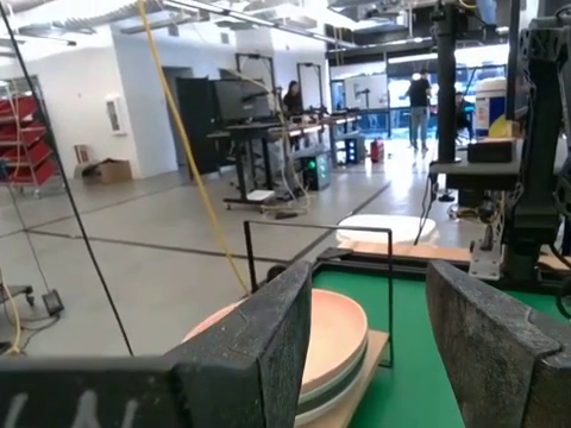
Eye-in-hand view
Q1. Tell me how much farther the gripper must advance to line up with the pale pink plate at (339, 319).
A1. That'd be 26.2 centimeters.

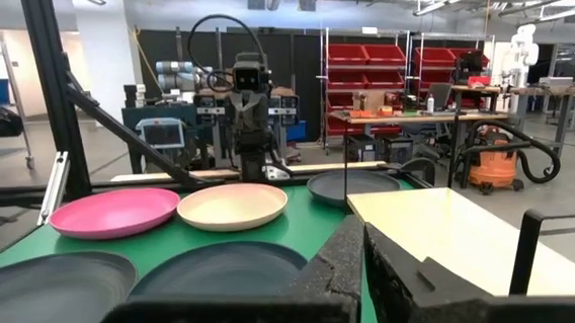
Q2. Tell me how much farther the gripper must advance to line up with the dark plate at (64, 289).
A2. That'd be 19.8 centimeters.

